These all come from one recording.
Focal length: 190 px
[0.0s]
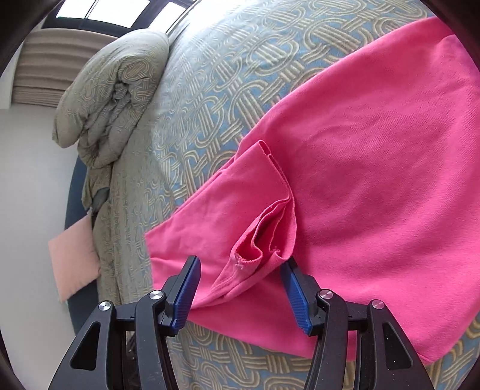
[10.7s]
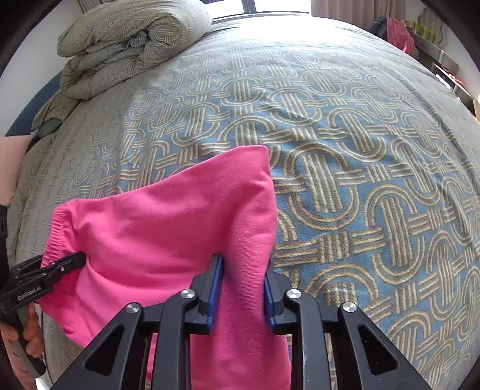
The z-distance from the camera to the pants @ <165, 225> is 128 mm.
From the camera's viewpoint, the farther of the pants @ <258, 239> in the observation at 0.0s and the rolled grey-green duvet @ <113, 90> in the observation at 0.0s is the rolled grey-green duvet.
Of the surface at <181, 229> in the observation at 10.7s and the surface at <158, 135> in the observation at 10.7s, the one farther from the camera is the surface at <158, 135> in the observation at 10.7s.
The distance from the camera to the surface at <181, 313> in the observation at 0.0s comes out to 76 mm.
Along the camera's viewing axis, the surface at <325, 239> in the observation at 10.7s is 116 mm out.
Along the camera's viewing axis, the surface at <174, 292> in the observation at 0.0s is 81 mm out.
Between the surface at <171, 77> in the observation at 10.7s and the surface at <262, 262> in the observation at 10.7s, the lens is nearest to the surface at <262, 262> in the observation at 10.7s.
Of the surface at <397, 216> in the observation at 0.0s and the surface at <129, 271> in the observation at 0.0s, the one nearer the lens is the surface at <397, 216> in the observation at 0.0s.
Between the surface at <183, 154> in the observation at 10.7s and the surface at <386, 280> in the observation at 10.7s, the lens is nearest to the surface at <386, 280> in the observation at 10.7s.
